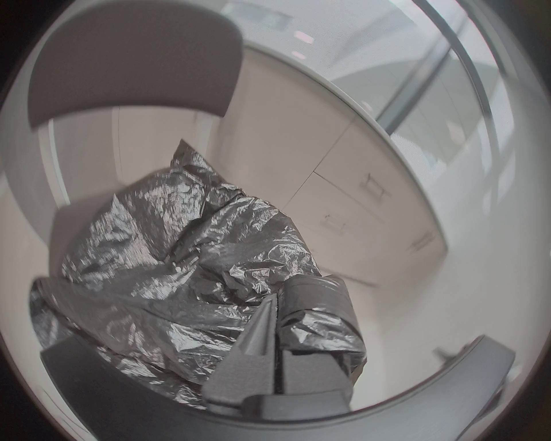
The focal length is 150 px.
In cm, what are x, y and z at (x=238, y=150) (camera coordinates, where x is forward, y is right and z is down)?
(42.6, -11.7, -22.1)

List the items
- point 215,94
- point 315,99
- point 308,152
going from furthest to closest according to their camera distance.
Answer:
point 308,152, point 315,99, point 215,94

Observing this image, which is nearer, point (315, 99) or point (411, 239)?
point (315, 99)

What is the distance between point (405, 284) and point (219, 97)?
1.560m

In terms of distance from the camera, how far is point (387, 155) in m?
0.385

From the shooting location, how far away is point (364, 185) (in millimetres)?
476

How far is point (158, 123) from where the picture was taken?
1.120ft

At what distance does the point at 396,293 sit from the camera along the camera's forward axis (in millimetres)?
955

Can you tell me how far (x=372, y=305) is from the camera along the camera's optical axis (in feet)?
3.588

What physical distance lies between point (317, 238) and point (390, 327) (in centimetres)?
105.1

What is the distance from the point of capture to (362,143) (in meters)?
0.374

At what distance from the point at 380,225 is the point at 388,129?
558mm

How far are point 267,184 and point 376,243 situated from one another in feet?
2.143

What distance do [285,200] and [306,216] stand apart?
0.125 m

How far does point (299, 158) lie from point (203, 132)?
11.95 inches

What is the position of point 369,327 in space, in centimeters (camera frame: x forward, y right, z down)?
(91.4, 74.6, 84.4)

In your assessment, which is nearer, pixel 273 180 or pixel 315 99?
pixel 315 99

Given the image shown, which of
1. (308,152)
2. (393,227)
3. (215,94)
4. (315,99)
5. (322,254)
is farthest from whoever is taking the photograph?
(322,254)

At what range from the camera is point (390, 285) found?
104.0cm

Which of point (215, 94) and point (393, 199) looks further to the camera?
point (393, 199)

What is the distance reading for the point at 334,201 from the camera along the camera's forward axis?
542mm

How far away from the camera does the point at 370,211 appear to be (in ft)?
1.832

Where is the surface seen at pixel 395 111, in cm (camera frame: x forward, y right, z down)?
(59.1, 70.0, -64.5)
